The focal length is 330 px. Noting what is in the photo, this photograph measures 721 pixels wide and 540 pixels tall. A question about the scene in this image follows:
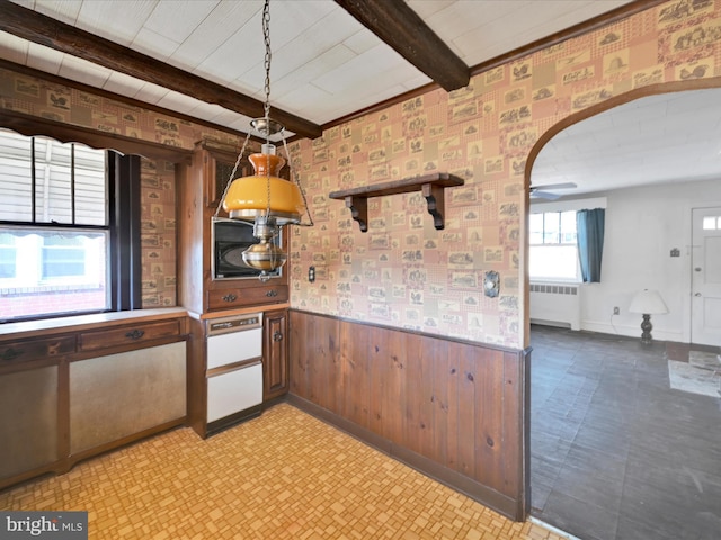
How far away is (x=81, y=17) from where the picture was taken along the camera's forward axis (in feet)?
4.96

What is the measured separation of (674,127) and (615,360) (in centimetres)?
288

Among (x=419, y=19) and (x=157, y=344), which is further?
(x=157, y=344)

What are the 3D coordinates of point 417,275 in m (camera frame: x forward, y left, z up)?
(2.16, -0.37, -0.03)

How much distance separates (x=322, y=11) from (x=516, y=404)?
83.1 inches

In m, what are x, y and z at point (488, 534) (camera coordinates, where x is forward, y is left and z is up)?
(1.65, -0.64, -1.32)

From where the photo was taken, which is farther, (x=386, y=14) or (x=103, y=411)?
(x=103, y=411)

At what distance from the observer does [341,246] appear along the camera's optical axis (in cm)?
264

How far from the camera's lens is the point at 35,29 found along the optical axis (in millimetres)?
1492

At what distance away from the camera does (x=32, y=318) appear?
222cm

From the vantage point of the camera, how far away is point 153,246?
268cm

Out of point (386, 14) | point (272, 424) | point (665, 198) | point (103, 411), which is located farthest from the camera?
point (665, 198)

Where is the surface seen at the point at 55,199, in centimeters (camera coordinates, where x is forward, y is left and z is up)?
(230, 213, 49)

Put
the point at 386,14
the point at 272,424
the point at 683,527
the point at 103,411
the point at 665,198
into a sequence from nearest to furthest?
the point at 386,14
the point at 683,527
the point at 103,411
the point at 272,424
the point at 665,198

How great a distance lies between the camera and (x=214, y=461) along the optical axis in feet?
7.25

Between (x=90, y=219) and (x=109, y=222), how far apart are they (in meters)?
0.11

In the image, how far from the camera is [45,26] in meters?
1.51

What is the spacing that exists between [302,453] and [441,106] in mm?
2480

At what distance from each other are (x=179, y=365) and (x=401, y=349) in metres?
1.74

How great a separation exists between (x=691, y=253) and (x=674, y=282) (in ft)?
1.56

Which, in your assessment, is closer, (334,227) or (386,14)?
(386,14)

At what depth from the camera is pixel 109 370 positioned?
7.43ft

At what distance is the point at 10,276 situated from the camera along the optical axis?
7.09ft
